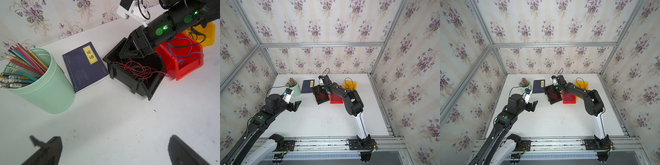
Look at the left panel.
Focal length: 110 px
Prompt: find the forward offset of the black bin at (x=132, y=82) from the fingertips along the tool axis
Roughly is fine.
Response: 22 cm

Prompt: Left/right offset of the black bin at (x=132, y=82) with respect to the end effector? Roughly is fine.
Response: 5 cm right

